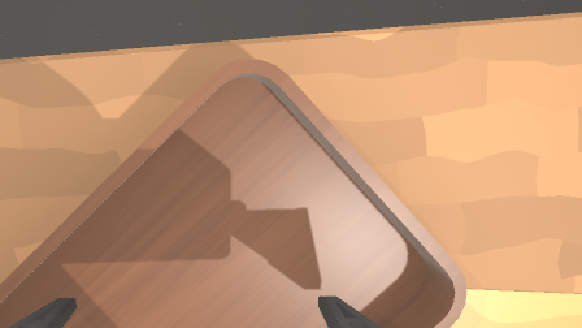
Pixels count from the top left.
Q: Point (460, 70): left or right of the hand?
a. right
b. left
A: a
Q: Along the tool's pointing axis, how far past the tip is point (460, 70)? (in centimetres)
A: 1.3 cm
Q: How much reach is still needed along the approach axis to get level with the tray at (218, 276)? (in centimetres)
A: 0.8 cm
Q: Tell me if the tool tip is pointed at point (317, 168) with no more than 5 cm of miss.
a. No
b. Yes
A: a
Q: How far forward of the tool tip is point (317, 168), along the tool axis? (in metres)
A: 0.008 m
